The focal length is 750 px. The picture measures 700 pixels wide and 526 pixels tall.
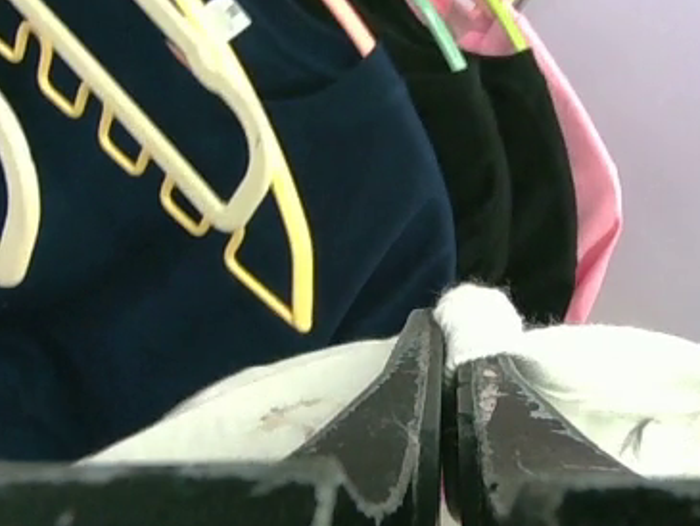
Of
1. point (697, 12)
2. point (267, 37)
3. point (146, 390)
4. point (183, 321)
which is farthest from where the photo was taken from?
point (697, 12)

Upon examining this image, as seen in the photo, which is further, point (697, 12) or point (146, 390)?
point (697, 12)

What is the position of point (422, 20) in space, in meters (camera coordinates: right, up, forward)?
(0.046, 0.152, 0.462)

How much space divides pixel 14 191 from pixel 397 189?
221 mm

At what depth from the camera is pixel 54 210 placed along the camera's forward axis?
563 mm

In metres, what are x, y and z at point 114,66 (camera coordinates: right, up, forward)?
(-0.146, 0.124, 0.489)

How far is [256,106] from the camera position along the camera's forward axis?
0.349 m

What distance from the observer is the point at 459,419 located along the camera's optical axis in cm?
9.3

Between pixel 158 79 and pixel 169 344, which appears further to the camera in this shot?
pixel 169 344

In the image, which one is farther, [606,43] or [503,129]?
[606,43]

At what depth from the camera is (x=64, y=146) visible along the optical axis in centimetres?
54.2

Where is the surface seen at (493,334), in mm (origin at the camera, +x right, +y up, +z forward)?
(24, -12, 123)

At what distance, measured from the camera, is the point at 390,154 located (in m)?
0.425

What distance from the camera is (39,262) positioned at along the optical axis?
58.7 centimetres

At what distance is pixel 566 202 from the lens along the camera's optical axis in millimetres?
503

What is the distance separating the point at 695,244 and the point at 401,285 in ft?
1.635

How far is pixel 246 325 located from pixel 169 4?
23.2 cm

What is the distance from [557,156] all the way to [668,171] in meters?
0.393

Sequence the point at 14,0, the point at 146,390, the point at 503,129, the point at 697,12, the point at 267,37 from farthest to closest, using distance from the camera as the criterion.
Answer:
the point at 697,12 > the point at 146,390 > the point at 503,129 > the point at 267,37 > the point at 14,0

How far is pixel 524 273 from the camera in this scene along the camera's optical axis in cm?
52.5

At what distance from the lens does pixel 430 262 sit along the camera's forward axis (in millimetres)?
446

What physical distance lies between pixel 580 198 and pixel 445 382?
0.466 meters
